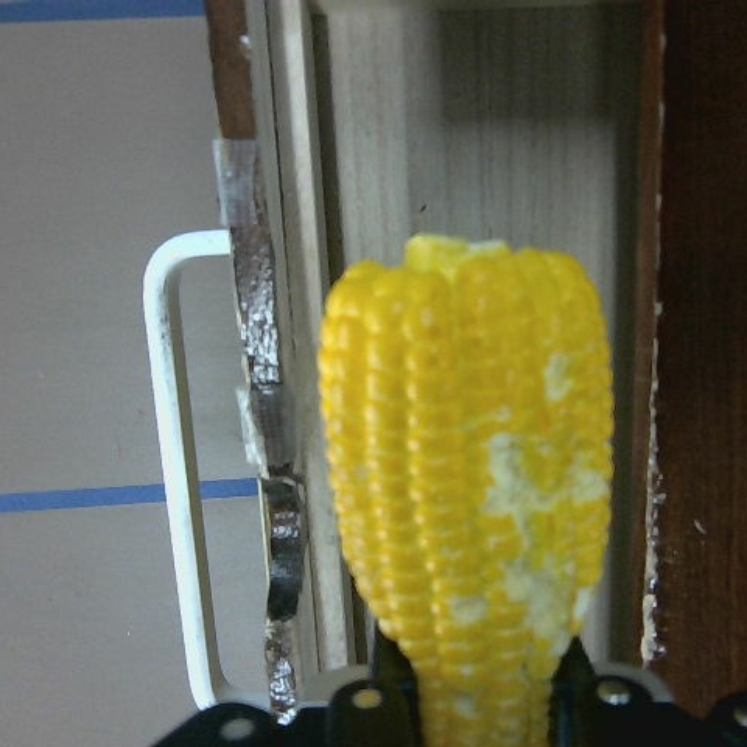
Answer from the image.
* **the corn near (464, 369) in-plane TCP correction:** left 0.4 cm; up 6.4 cm
